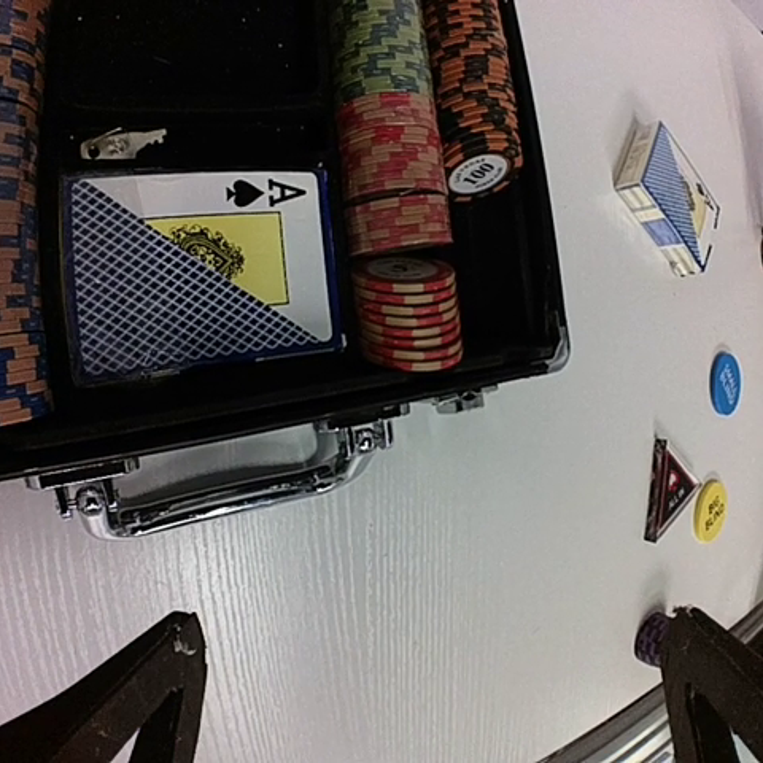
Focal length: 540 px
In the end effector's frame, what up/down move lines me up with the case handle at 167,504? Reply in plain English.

The TCP, moving up or down in the gripper's own frame to center on the case handle at 167,504, needs to go 0.027m down.

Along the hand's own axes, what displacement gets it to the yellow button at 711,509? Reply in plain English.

Using the gripper's own axes, the move from the fingertips to the yellow button at 711,509 is 0.221m to the right, 0.177m down and 0.242m forward.

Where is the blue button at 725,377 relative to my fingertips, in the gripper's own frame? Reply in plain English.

Measured from the fingertips in gripper coordinates, the blue button at 725,377 lies 0.234m to the right, 0.085m down and 0.296m forward.

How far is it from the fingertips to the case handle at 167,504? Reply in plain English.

The gap from the gripper tips to the case handle at 167,504 is around 0.122m.

